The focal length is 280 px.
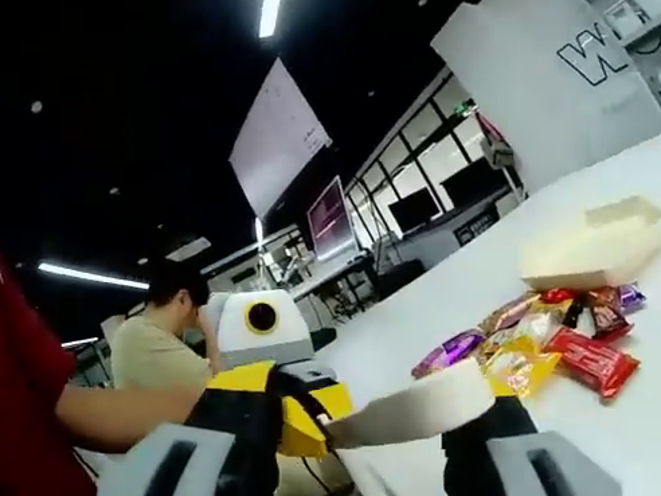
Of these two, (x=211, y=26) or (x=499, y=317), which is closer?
(x=499, y=317)

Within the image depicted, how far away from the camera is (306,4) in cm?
162.4

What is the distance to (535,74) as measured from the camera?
67.49 inches

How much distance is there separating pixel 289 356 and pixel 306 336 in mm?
23

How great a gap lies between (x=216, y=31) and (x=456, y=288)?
2.275 metres

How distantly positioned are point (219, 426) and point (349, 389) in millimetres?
293

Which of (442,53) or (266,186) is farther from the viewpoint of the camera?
(442,53)

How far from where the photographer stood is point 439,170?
408.1 centimetres

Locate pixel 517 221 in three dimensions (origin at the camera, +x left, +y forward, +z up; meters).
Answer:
(-0.541, 0.694, 0.076)

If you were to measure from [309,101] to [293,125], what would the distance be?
0.334 ft

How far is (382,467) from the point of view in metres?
0.161

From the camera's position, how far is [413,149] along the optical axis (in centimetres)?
433.8

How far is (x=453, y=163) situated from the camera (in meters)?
3.810

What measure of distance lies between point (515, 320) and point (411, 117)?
4.516 meters

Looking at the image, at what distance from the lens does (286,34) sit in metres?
1.880

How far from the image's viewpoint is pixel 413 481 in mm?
131

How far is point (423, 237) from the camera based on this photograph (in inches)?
98.88

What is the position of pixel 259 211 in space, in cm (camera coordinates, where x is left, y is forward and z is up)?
(29.7, 116.0, 15.0)

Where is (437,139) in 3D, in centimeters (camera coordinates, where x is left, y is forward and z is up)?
(-158.6, 384.2, 164.7)

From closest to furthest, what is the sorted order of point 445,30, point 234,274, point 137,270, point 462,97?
point 445,30 < point 462,97 < point 137,270 < point 234,274

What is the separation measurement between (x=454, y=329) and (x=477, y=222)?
2244 mm

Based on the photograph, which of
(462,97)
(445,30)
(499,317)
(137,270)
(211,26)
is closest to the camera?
(499,317)

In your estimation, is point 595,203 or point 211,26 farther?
point 211,26
